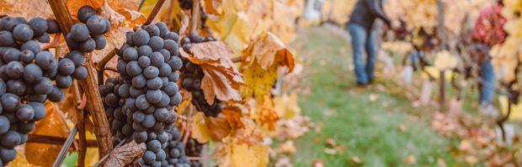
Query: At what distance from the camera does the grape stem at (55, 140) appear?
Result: roughly 24.4 inches
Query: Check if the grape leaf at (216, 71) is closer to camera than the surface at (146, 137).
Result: no
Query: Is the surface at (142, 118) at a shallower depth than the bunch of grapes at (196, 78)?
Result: yes
